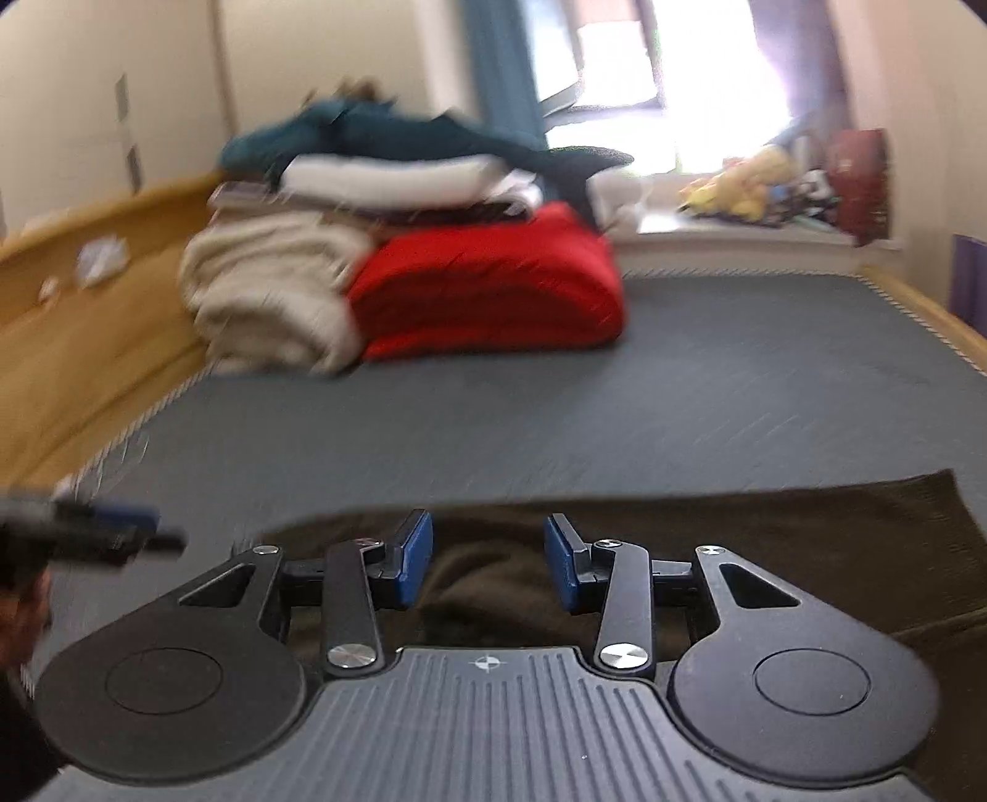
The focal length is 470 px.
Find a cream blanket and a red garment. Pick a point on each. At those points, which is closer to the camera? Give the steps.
Cream blanket: pixel (262, 285), depth ≈ 101.0 cm
Red garment: pixel (540, 282), depth ≈ 85.4 cm
Compare the depths: 85.4 < 101.0
Answer: red garment
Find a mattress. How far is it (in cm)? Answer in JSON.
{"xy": [731, 382], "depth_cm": 70.8}
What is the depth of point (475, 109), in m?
1.61
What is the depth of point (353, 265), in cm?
98.7
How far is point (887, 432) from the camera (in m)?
0.50
